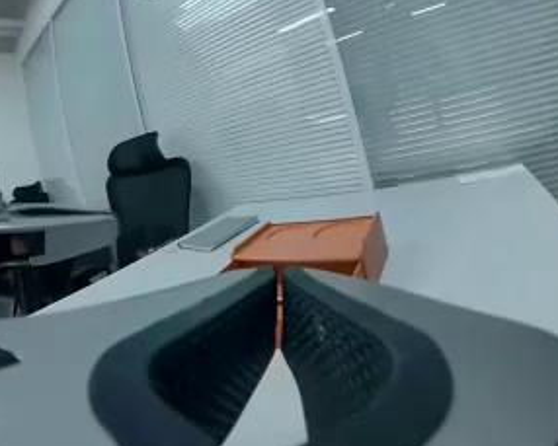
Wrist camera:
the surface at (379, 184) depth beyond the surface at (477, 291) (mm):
576
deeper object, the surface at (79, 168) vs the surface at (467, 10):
surface at (79, 168)
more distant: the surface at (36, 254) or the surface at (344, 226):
surface at (344, 226)
